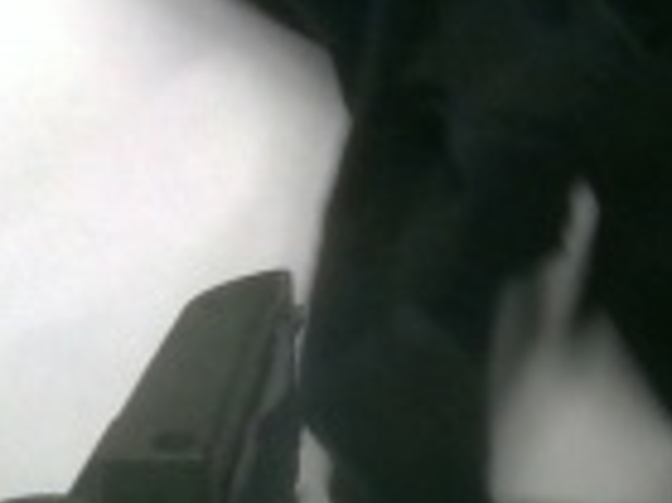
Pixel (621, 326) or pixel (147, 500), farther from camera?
pixel (621, 326)

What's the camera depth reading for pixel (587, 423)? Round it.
0.17 metres

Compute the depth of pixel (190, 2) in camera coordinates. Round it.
0.22 metres

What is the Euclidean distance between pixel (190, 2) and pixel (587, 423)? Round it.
0.12 metres

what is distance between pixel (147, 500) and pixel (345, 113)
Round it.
0.14 metres

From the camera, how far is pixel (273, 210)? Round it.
0.19 metres

